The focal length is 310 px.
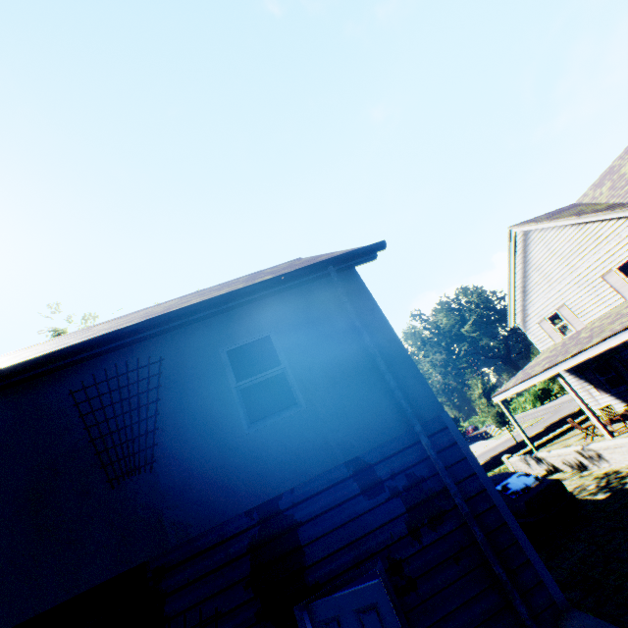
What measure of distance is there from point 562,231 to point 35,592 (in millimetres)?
22662

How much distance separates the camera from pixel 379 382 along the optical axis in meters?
5.43

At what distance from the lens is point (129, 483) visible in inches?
181

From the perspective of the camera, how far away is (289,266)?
9016mm

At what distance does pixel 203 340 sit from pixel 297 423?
227 centimetres

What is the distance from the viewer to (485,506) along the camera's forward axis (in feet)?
14.9

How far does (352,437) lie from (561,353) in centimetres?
1519

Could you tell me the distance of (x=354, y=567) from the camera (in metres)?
4.17

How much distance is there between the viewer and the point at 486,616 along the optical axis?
156 inches

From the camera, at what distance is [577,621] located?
3727mm

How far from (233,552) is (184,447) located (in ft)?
5.20

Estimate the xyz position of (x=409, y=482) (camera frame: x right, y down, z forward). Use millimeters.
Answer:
(1426, 2508, 4680)

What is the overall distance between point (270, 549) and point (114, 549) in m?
2.08

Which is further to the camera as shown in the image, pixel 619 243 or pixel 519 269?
pixel 519 269

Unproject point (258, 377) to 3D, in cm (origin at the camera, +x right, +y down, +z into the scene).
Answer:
(-96, 109, 541)

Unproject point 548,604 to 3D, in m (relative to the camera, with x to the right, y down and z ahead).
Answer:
(3.00, 3.73, 4.02)

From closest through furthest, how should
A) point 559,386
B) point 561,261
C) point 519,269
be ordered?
point 561,261 < point 519,269 < point 559,386

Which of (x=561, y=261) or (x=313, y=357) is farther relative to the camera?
(x=561, y=261)

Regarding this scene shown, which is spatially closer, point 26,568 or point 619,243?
point 26,568

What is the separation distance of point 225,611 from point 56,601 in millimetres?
2120

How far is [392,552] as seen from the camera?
4.25 metres

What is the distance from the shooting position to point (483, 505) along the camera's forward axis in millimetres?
4551

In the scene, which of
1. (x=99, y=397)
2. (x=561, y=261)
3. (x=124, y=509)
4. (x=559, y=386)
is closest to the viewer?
(x=124, y=509)
